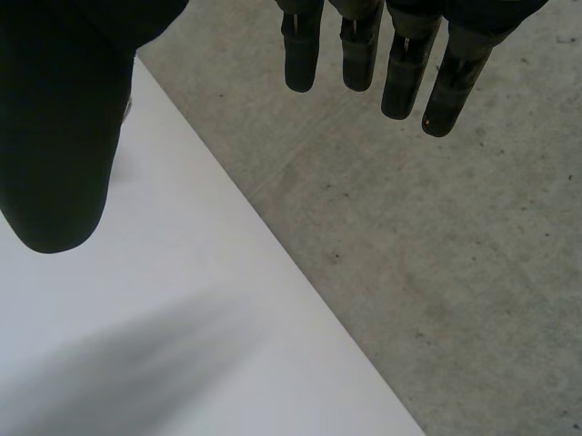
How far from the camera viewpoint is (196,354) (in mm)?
378

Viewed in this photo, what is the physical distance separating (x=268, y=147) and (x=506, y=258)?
1.553 feet

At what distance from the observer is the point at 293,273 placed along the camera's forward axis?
0.69 metres

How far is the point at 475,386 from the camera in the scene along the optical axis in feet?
1.98

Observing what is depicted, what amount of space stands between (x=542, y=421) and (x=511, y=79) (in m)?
0.55

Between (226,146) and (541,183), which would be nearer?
(541,183)

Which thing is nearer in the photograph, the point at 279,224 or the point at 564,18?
the point at 564,18

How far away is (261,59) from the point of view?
733 millimetres

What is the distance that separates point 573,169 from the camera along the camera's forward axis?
533 millimetres

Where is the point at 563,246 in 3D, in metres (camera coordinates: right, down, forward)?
(0.422, 0.049, 0.543)

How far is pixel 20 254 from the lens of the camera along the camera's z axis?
0.32 meters

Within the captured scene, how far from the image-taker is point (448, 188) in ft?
1.99

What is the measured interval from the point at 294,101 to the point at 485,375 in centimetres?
60.1

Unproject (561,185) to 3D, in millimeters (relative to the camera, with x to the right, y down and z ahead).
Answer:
(417, -45, 540)

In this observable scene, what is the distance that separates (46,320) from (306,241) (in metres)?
0.48

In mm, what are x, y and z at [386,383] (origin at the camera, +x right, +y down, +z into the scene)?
(185, 315, 664)

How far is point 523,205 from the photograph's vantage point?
0.56 m

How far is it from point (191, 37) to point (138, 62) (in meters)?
0.15

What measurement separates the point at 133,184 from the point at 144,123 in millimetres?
202

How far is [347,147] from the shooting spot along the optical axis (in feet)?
2.20

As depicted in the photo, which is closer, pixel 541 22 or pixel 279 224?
pixel 541 22
